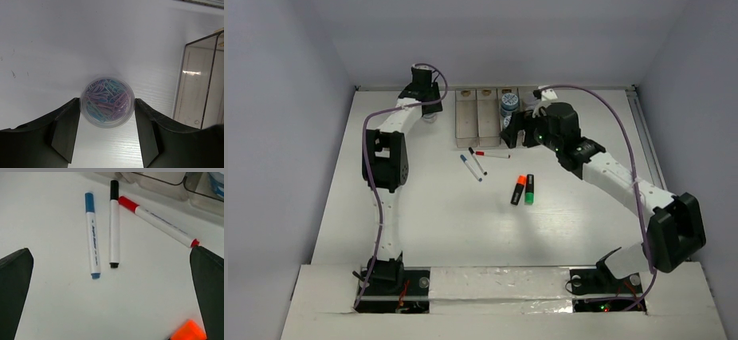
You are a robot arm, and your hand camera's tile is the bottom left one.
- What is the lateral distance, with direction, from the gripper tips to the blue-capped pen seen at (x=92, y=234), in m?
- Left by 0.03 m
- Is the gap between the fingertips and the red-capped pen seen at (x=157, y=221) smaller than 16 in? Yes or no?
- Yes
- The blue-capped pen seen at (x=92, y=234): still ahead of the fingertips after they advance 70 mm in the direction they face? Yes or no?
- Yes
